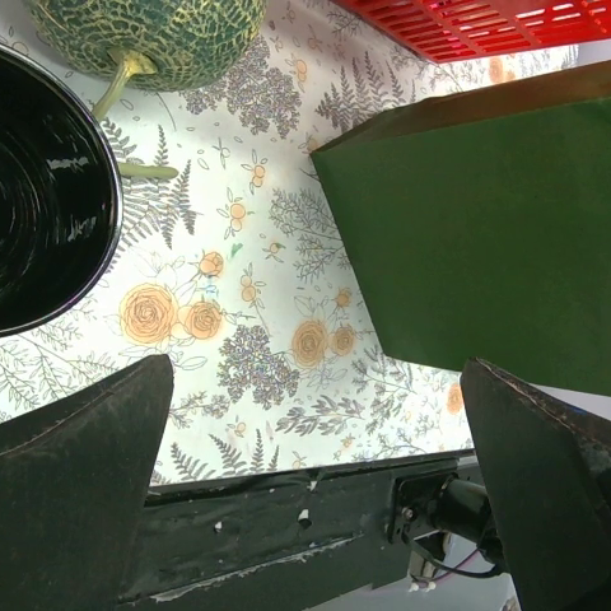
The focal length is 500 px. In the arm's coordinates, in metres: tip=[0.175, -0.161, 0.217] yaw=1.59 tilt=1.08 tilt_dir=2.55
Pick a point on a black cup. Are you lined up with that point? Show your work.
Black cup: at (24, 200)
Spot straight below the gripper: (64, 322)
Offset right in the image ≈ -0.036 m
Offset up in the image ≈ 0.060 m
Image right, in the arm's axes = (cos(yaw), sin(yaw)) = (cos(1.59), sin(1.59)) = (-0.019, 1.000)
Image up, in the arm's axes = (-sin(yaw), cos(yaw)) = (-1.000, -0.019)
Move = offset right * image right + offset up * image up = -0.036 * (-0.019, 1.000) + 0.060 * (-1.000, -0.019) = (-0.059, -0.037) m
New position = tip + move = (0.175, -0.161) + (-0.059, -0.037) = (0.116, -0.198) m
Distance to move = sqrt((-0.059)^2 + (-0.037)^2) = 0.070 m
Lined up (within 0.02 m)? 0.070 >= 0.02, so no
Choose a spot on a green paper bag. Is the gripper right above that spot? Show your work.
Green paper bag: at (528, 228)
Spot straight below the gripper: (64, 322)
Offset right in the image ≈ 0.206 m
Offset up in the image ≈ 0.058 m
Image right, in the arm's axes = (cos(yaw), sin(yaw)) = (cos(1.59), sin(1.59)) = (-0.019, 1.000)
Image up, in the arm's axes = (-sin(yaw), cos(yaw)) = (-1.000, -0.019)
Move = offset right * image right + offset up * image up = 0.206 * (-0.019, 1.000) + 0.058 * (-1.000, -0.019) = (-0.062, 0.205) m
New position = tip + move = (0.175, -0.161) + (-0.062, 0.205) = (0.113, 0.044) m
Distance to move = sqrt((-0.062)^2 + 0.205^2) = 0.214 m
Lined up (within 0.02 m)? 0.214 >= 0.02, so no
